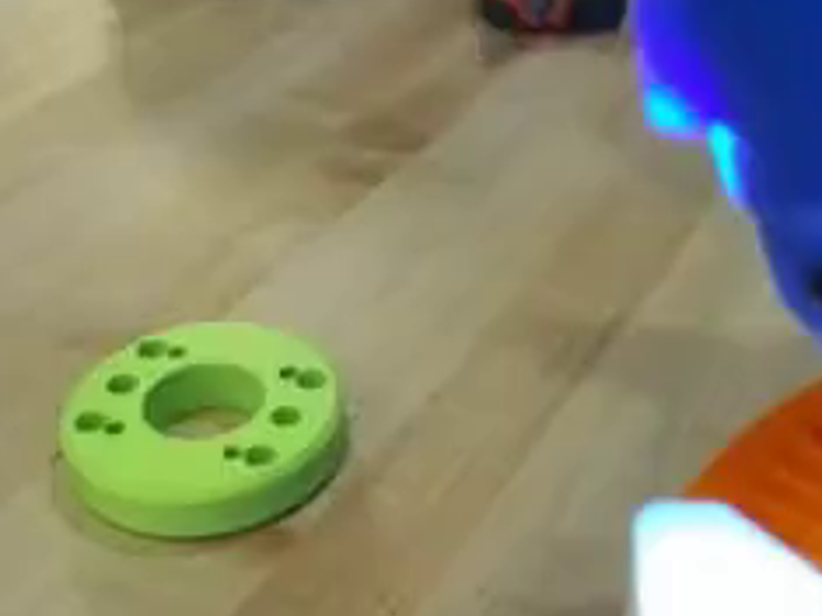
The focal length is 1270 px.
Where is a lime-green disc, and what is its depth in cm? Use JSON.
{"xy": [204, 421], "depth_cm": 42.6}
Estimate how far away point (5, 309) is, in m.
0.477
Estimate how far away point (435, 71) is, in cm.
65.4
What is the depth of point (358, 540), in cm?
38.9
